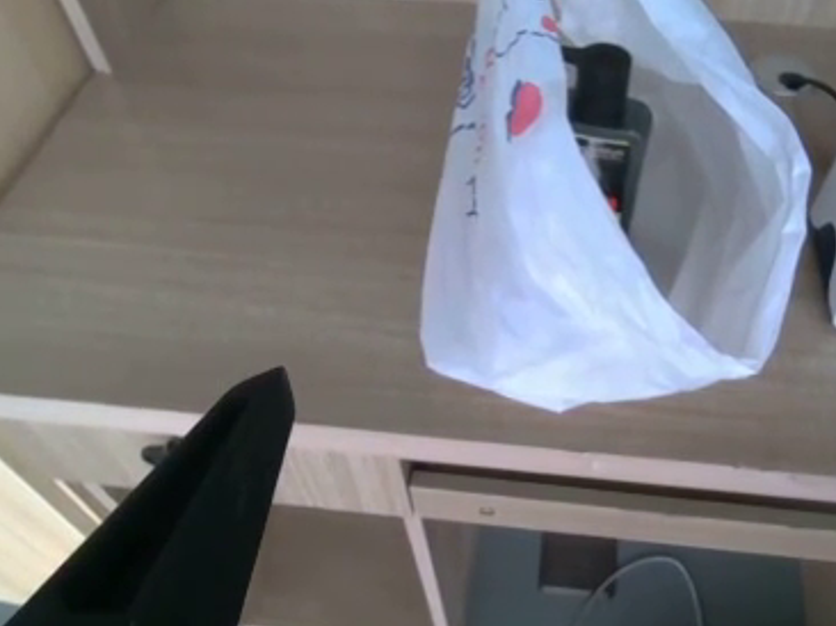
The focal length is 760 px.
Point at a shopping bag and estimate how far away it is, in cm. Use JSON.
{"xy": [601, 225], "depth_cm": 33.0}
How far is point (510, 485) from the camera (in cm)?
52.2
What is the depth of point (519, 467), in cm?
43.9
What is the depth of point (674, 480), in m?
0.434
